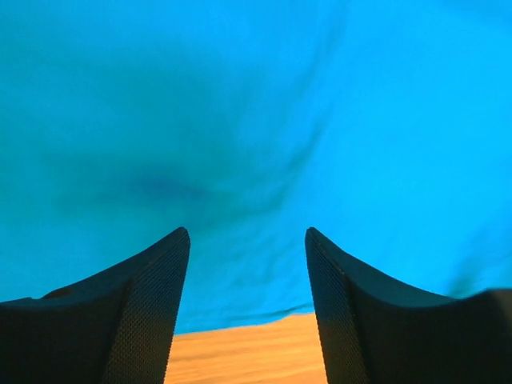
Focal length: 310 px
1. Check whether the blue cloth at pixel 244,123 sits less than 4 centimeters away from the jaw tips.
No.
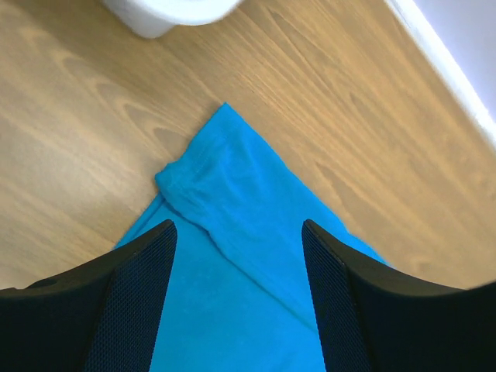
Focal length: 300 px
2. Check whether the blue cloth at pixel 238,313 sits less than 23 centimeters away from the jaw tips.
Yes.
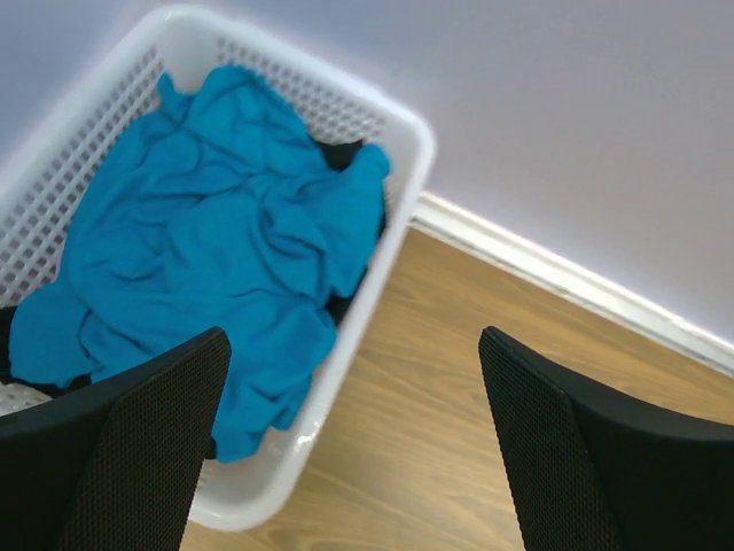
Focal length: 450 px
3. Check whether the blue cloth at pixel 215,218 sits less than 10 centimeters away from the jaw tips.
No.
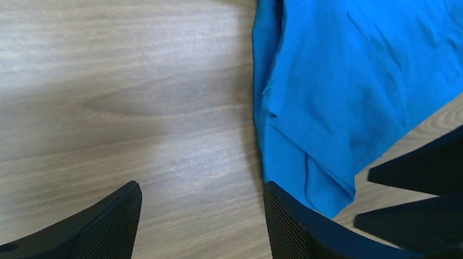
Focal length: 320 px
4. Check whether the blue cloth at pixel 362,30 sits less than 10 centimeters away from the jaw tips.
No.
